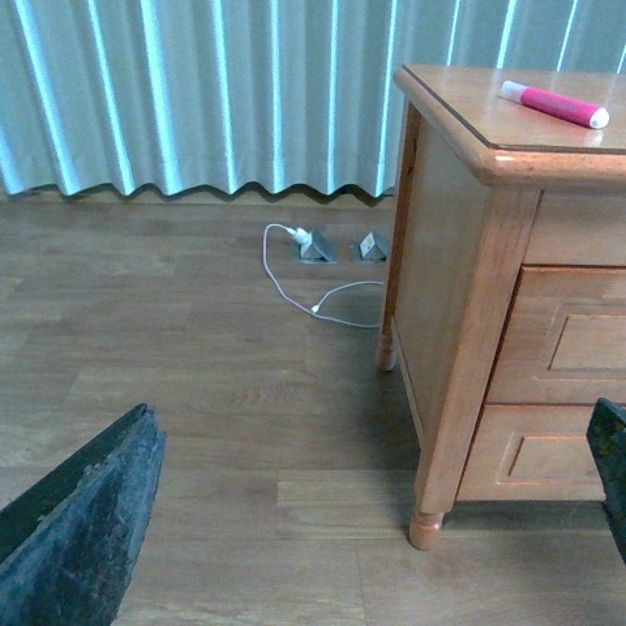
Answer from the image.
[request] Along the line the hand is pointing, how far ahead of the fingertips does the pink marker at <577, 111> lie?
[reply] 37.2 cm in the pointing direction.
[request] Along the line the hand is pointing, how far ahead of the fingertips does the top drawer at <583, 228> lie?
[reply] 30.1 cm in the pointing direction.
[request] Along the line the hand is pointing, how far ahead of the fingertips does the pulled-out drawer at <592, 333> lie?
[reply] 31.2 cm in the pointing direction.
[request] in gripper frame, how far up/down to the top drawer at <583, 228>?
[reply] For the arm to point straight at the top drawer at <583, 228>, its up/down shift in the gripper's frame is 6.8 cm down.
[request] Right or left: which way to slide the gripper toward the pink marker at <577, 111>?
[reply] I'd say right.
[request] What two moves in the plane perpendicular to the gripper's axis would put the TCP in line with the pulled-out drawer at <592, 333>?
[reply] Shift 23.4 cm to the right and 16.8 cm down.
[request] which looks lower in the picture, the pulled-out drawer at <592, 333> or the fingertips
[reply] The fingertips are lower in the picture.
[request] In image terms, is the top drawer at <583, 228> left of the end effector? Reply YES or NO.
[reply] NO.
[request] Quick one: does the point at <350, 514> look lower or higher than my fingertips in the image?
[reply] In the image, the point at <350, 514> appears lower than the fingertips.
